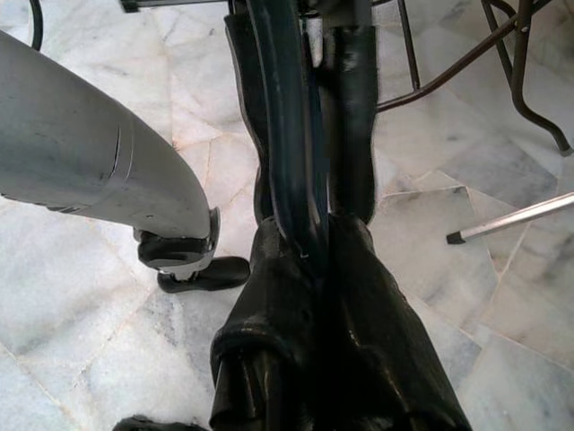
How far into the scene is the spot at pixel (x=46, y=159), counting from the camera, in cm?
22
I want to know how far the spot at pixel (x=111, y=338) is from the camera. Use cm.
72
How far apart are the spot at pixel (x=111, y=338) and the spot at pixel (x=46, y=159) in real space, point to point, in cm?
61
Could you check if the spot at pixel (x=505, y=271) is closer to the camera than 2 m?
Yes.
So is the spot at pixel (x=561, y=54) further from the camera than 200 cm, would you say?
No.
